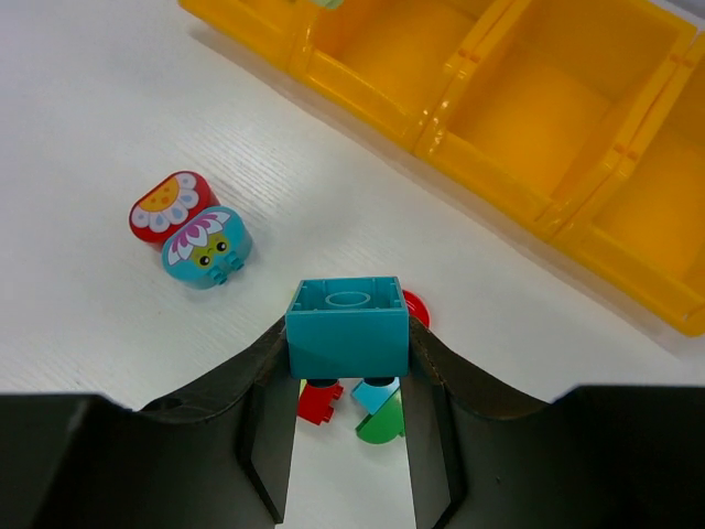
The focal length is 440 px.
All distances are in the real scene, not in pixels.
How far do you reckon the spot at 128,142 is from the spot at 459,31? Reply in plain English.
About 31 centimetres apart.
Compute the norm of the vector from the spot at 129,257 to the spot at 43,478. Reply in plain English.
I get 33 centimetres.
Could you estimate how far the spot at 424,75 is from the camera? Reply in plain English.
Looks like 38 centimetres.
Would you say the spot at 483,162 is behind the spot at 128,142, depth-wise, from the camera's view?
Nope.
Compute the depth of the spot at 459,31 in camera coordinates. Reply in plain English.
The spot at 459,31 sits about 39 centimetres away.
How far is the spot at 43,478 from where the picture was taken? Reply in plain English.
It's roughly 3 centimetres from the lens.
